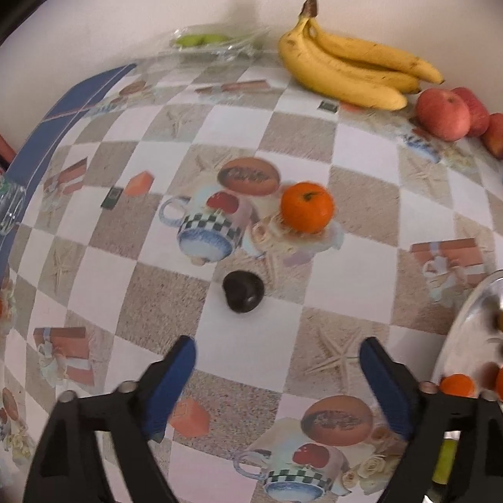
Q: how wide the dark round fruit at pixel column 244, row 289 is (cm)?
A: ~2.5 centimeters
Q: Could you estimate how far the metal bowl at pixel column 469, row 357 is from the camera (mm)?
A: ~147 millimeters
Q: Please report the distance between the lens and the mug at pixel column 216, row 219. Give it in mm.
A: ~175 millimeters
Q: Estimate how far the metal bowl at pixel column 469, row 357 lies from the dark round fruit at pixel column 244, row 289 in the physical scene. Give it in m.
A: ~0.201 meters
